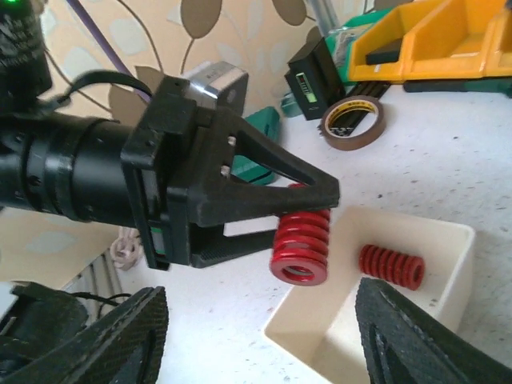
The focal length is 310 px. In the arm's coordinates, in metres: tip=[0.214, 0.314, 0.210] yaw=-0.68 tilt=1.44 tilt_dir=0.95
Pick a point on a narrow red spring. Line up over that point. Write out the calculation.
Narrow red spring: at (402, 270)
Spot straight below the gripper: below the image
Error right in the image ~ 0.050 m
Error up in the image ~ 0.123 m
Image right, in the arm's axes = (cos(yaw), sin(yaw)) = (cos(-0.68), sin(-0.68)) = (0.778, -0.629)
Image up, in the arm's axes = (-sin(yaw), cos(yaw)) = (0.629, 0.778)
Move = error right * image right + error up * image up = 0.050 * (0.778, -0.629) + 0.123 * (0.629, 0.778) = (0.116, 0.064) m
New position = tip + move = (0.214, 0.314) + (0.116, 0.064) = (0.330, 0.378) m
Distance to move = sqrt(0.116**2 + 0.064**2) = 0.132 m
Lined up before the move (within 0.02 m)? 0.132 >= 0.02, so no
